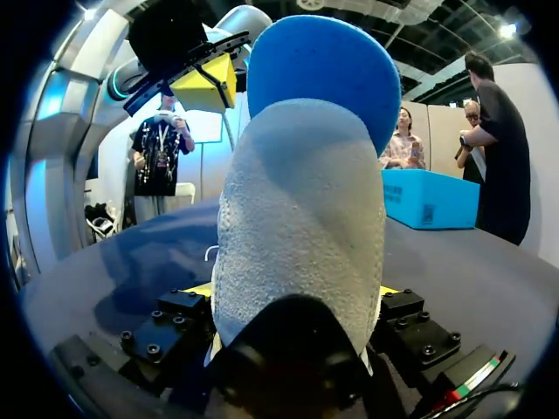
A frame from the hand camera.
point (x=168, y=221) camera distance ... 35 centimeters
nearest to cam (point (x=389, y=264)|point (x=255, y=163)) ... point (x=255, y=163)
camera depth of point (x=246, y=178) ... 6 centimeters
